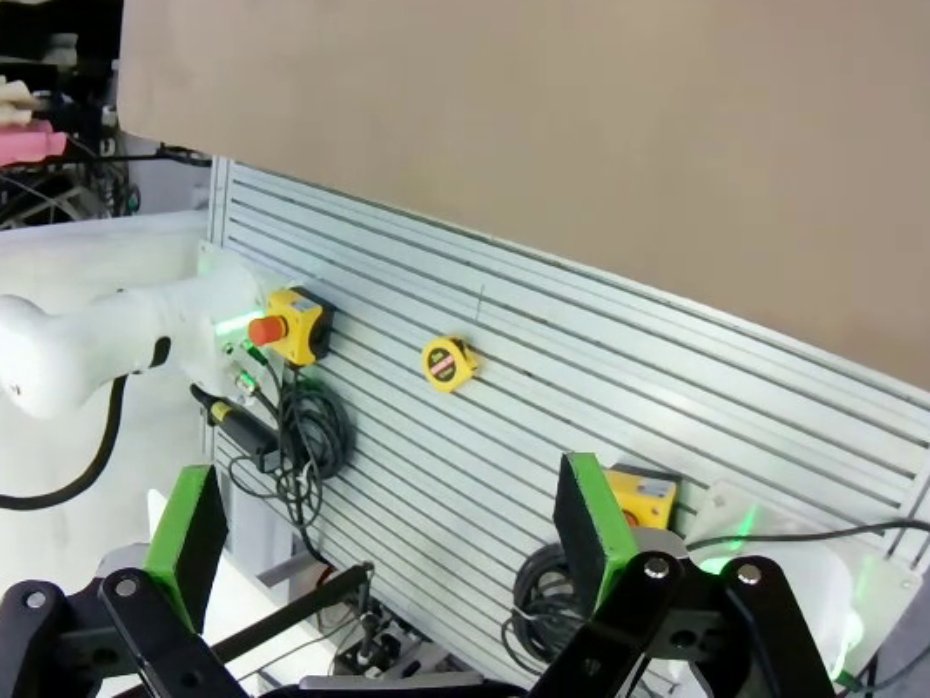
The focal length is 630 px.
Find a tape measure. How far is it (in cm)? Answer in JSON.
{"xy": [446, 359], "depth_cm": 69.5}
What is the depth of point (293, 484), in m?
0.902
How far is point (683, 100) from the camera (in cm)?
36.3
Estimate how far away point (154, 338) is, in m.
0.801
